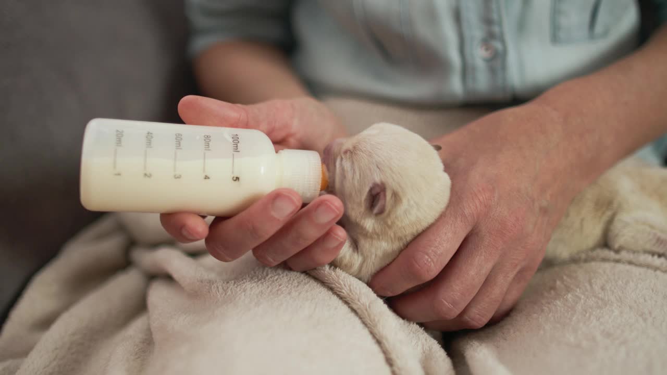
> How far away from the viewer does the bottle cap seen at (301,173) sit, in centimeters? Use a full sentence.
The depth of the bottle cap seen at (301,173) is 27.6 cm.
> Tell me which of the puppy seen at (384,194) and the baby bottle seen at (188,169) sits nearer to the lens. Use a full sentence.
Of the puppy seen at (384,194) and the baby bottle seen at (188,169), the shallower in depth is the baby bottle.
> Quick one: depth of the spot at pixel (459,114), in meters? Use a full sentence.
Relative to the camera, the spot at pixel (459,114) sits at a depth of 0.419 m.
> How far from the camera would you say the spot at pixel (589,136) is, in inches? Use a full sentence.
The distance between the lens and the spot at pixel (589,136) is 13.7 in.
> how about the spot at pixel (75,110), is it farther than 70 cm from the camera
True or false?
false
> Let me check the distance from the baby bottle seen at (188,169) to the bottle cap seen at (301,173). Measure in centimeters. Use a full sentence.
The real-world distance between the baby bottle seen at (188,169) and the bottle cap seen at (301,173) is approximately 5.4 cm.
